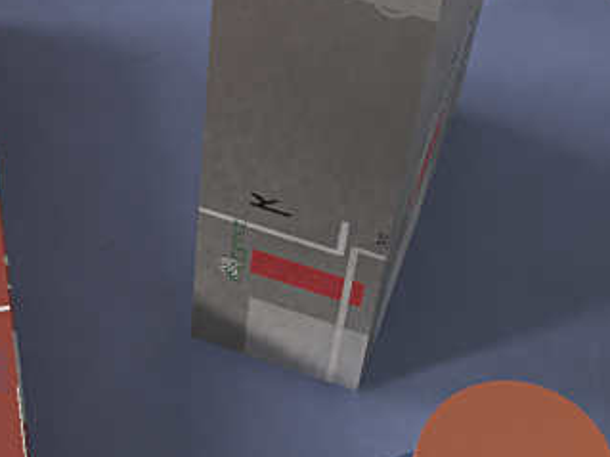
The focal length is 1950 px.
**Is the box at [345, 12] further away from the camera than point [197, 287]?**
No.

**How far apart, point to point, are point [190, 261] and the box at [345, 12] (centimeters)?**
13.9

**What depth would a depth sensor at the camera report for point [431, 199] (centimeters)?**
48.7

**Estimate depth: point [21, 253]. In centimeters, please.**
46.9

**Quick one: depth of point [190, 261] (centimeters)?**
47.2

